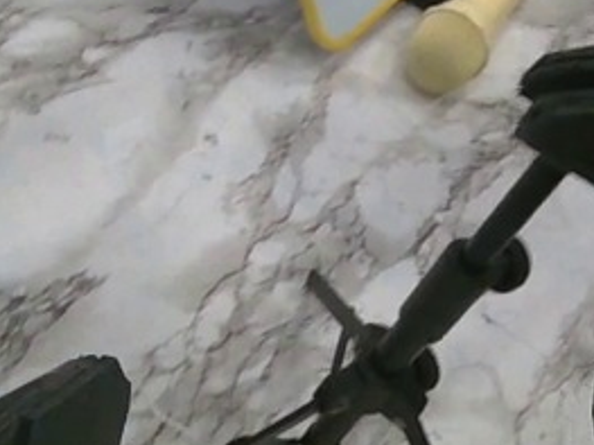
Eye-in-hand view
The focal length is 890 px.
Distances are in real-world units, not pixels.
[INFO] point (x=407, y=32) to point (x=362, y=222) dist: 155 millimetres.
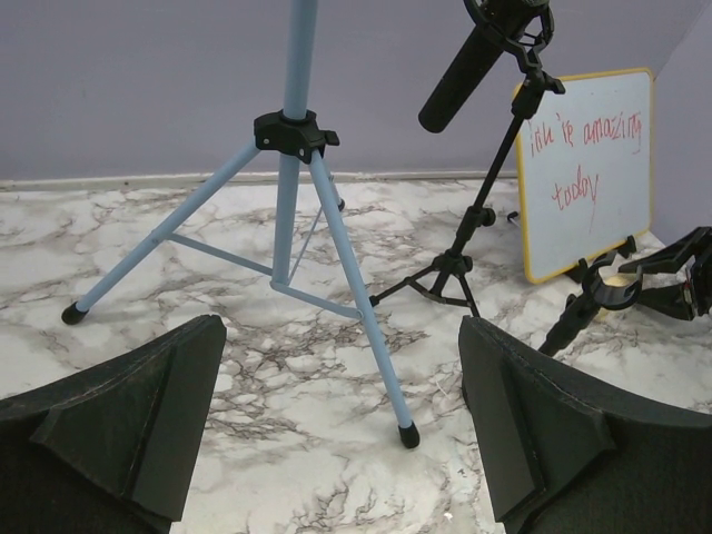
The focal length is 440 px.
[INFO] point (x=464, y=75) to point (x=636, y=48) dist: 547 millimetres.
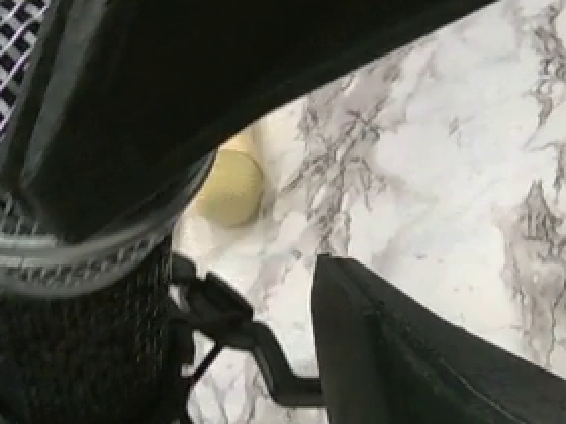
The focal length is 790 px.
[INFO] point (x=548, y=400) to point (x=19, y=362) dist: 82 millimetres.
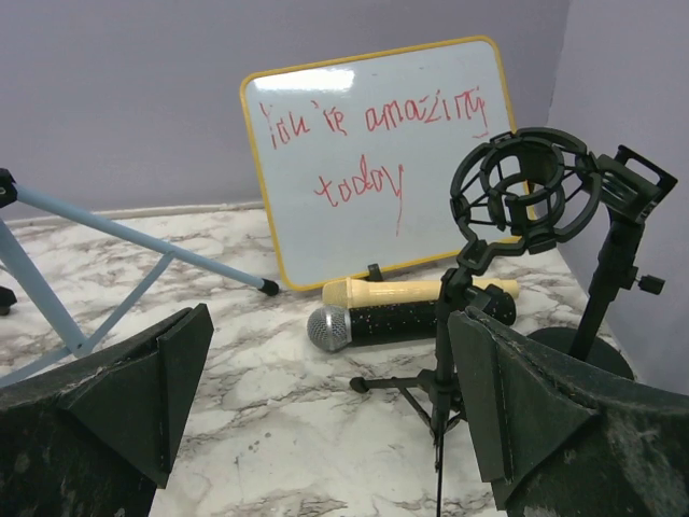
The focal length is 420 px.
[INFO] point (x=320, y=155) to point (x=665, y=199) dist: 383 millimetres.
